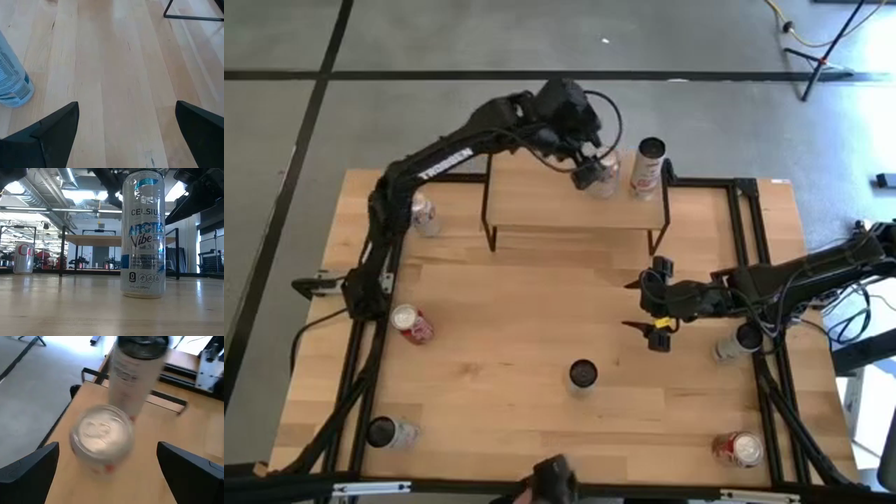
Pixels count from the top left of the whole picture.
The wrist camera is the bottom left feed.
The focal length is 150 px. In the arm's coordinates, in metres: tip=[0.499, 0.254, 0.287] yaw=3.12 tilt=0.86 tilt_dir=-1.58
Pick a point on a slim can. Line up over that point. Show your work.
Slim can: at (135, 375)
Spot straight below the gripper: (99, 488)
Offset right in the picture ≈ 0.032 m
Offset up in the picture ≈ 0.076 m
Picture right, in the arm's axes = (cos(yaw), sin(yaw)) = (cos(3.12), sin(3.12)) = (-1.000, 0.022)
Picture up, in the arm's axes = (-sin(yaw), cos(yaw)) = (-0.022, -1.000)
Move = offset right * picture right + offset up * picture up = 0.032 * (-1.000, 0.022) + 0.076 * (-0.022, -1.000) = (-0.034, -0.075) m
Target = tip + move = (0.499, 0.254) + (-0.034, -0.075) = (0.465, 0.179) m
Distance to move = sqrt((-0.034)^2 + (-0.075)^2) = 0.082 m
Lined up before moving (within 0.02 m)? 0.082 >= 0.02, so no
